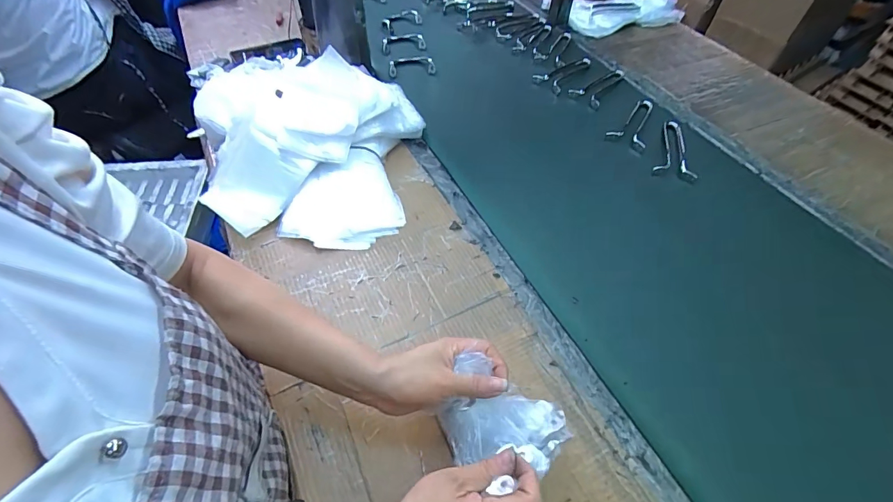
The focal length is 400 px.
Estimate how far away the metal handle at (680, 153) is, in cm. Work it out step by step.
Edges: (678, 123), (678, 178)
True size ≈ 10.0 cm
Size in pixels = 178 - 123 = 55 px
Depth = focal length * true size / size in pixels = 400 * 10.0 / 55 = 72.7 cm
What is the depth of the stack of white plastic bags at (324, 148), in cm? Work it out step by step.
Edges: (195, 120), (424, 120)
True size ≈ 35.8 cm
Size in pixels = 424 - 195 = 229 px
Depth = focal length * true size / size in pixels = 400 * 35.8 / 229 = 62.5 cm
